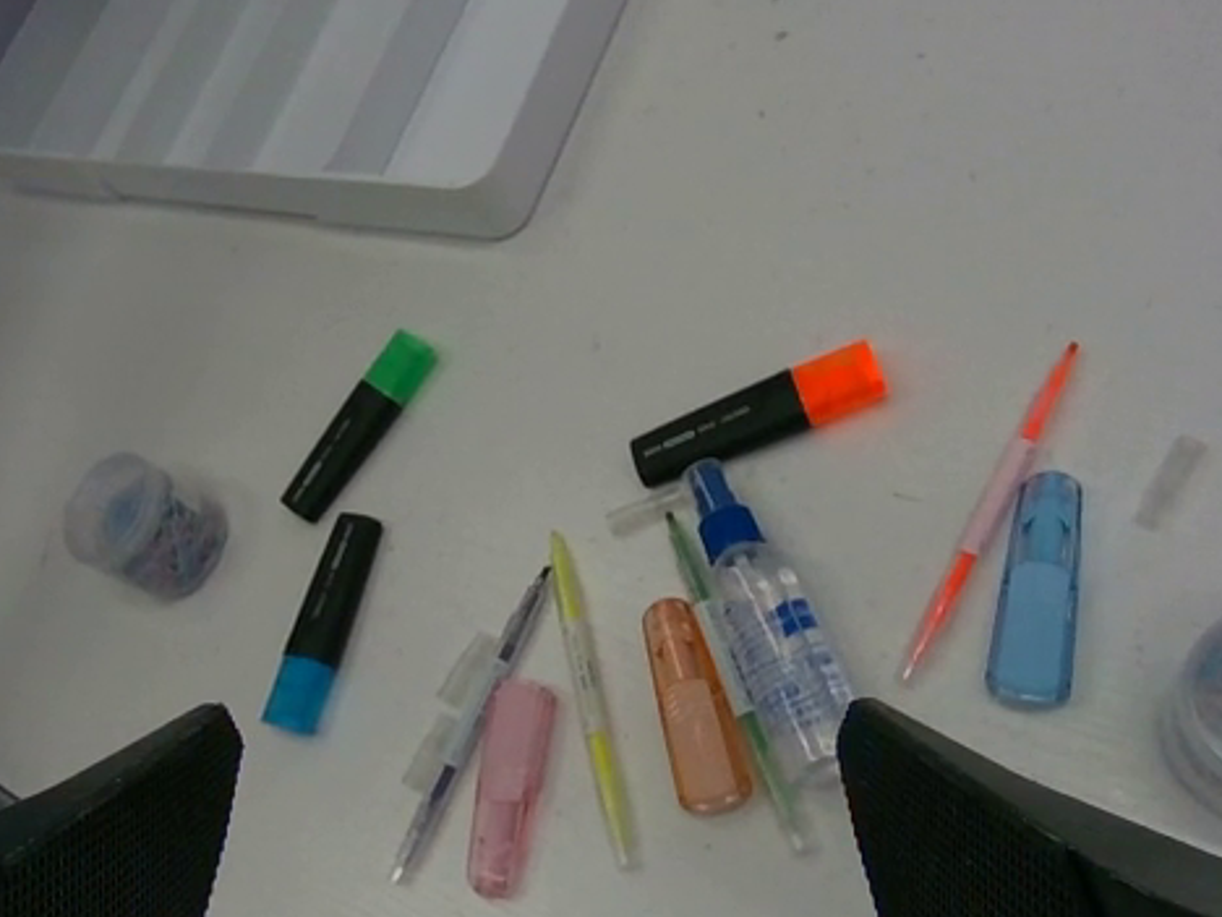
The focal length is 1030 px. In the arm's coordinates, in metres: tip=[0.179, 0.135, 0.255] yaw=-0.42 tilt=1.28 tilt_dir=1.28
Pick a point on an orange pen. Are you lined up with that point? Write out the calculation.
Orange pen: pixel (1011, 468)
Spot straight below the gripper: (836, 857)
Gap right in the picture ≈ 0.078 m
Gap up in the picture ≈ 0.134 m
Picture right, in the arm's axes = (cos(yaw), sin(yaw)) = (cos(-0.42), sin(-0.42)) = (0.913, -0.408)
Picture up, in the arm's axes = (-sin(yaw), cos(yaw)) = (0.408, 0.913)
Move = gap right × picture right + gap up × picture up = 0.078 × (0.913, -0.408) + 0.134 × (0.408, 0.913) = (0.126, 0.091) m
Goal = tip + move = (0.179, 0.135) + (0.126, 0.091) = (0.305, 0.226) m
Distance to move = √(0.126² + 0.091²) = 0.155 m
Lined up (within 0.02 m)? 0.155 ≥ 0.02, so no
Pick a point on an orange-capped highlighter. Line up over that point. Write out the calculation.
Orange-capped highlighter: pixel (703, 738)
Spot straight below the gripper: (836, 857)
Gap right in the picture ≈ -0.042 m
Gap up in the picture ≈ 0.043 m
Picture right, in the arm's axes = (cos(yaw), sin(yaw)) = (cos(-0.42), sin(-0.42)) = (0.913, -0.408)
Picture up, in the arm's axes = (-sin(yaw), cos(yaw)) = (0.408, 0.913)
Move = gap right × picture right + gap up × picture up = -0.042 × (0.913, -0.408) + 0.043 × (0.408, 0.913) = (-0.021, 0.056) m
Goal = tip + move = (0.179, 0.135) + (-0.021, 0.056) = (0.158, 0.191) m
Distance to move = √((-0.021)² + 0.056²) = 0.060 m
Lined up before the move (within 0.02 m)? 0.060 ≥ 0.02, so no
